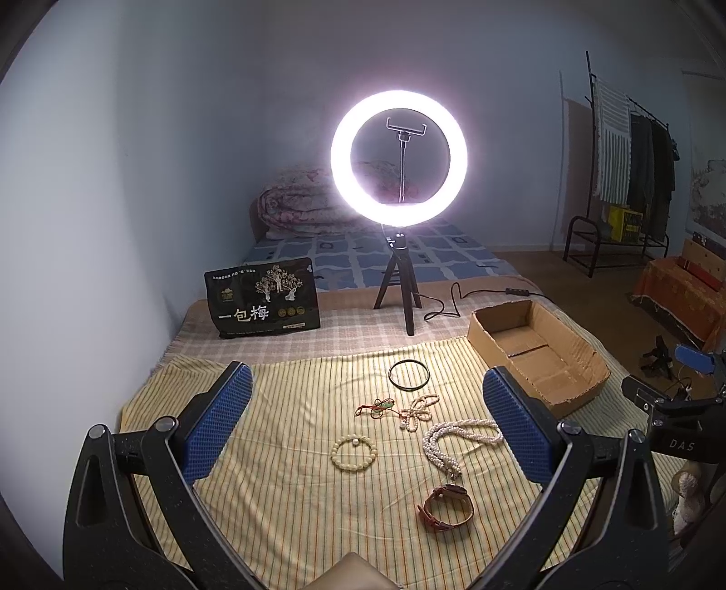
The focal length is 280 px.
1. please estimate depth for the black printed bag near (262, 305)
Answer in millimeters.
The camera is 544 mm from the black printed bag near (262, 305).
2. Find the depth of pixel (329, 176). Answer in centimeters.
It's roughly 114.9 cm from the lens.
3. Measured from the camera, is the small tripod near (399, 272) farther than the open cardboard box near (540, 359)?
Yes
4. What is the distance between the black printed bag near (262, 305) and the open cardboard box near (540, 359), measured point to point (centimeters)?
Around 55.6 cm, point to point.
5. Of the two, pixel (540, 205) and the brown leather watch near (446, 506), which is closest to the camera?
Closer: the brown leather watch near (446, 506)
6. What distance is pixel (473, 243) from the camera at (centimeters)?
Looks like 114.8 cm.
